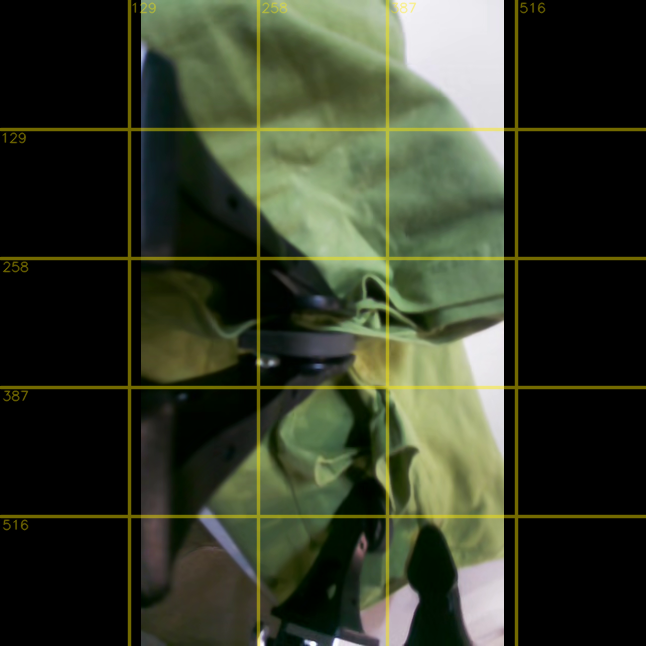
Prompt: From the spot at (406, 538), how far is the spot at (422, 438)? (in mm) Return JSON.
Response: {"result_mm": 87}

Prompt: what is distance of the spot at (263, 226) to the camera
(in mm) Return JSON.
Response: {"result_mm": 72}

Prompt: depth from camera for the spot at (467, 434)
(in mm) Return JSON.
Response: {"result_mm": 204}

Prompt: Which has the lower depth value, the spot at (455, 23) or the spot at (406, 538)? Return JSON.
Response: {"result": "spot at (455, 23)"}

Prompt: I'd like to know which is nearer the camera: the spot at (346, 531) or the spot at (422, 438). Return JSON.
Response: {"result": "spot at (346, 531)"}

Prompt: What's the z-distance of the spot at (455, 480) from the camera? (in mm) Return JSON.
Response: {"result_mm": 216}

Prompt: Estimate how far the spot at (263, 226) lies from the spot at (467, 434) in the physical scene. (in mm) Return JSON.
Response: {"result_mm": 211}

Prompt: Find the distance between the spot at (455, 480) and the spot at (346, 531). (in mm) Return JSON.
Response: {"result_mm": 103}

